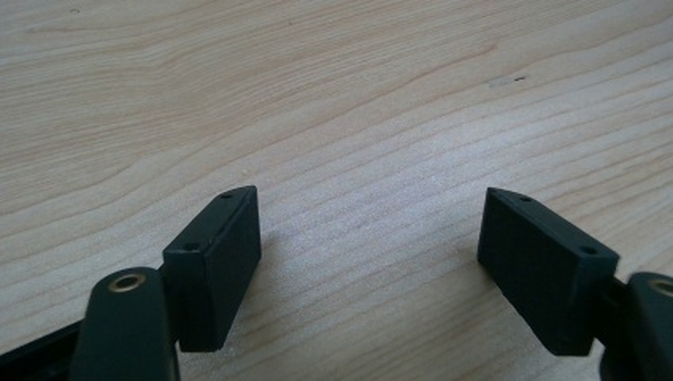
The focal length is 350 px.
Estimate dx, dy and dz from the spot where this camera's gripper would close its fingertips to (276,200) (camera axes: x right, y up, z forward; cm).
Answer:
(-3.0, 0.4, 0.3)

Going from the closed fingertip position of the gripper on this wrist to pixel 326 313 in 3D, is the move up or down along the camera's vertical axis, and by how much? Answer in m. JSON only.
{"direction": "down", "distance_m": 0.028}

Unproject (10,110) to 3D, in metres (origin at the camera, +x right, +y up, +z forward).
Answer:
(-0.129, 0.032, 0.135)

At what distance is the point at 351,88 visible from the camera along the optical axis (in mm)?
142

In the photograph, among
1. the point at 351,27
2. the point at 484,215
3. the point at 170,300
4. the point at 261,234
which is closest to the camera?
the point at 170,300

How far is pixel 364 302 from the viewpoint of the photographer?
0.329 feet

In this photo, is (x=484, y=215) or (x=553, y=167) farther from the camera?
(x=553, y=167)

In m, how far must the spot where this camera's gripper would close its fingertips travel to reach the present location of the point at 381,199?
0.008

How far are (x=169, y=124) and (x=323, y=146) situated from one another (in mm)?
61

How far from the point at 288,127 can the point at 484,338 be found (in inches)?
3.77

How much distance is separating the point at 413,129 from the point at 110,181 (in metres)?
0.111

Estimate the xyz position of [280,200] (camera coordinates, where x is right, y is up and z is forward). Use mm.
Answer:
(-19, -3, 116)

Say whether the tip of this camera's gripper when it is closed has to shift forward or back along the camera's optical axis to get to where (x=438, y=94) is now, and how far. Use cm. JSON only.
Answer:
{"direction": "forward", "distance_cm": 2.7}

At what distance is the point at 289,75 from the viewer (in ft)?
0.476

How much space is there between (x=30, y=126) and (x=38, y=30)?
59 mm

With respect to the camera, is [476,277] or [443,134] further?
[443,134]

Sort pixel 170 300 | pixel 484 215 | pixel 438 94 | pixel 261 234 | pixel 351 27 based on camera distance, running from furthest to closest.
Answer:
1. pixel 351 27
2. pixel 438 94
3. pixel 261 234
4. pixel 484 215
5. pixel 170 300

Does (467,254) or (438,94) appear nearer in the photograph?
(467,254)

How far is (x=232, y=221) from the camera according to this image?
7.5 cm

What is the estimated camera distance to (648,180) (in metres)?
0.120

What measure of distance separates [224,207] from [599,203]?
120 millimetres

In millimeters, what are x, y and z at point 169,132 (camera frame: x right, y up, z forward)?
(-64, 22, 130)

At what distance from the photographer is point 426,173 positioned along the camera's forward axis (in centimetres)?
12.2

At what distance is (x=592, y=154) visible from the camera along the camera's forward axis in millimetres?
126

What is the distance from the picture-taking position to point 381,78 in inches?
5.68

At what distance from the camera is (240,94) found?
140 mm

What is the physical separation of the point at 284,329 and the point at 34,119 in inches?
5.04
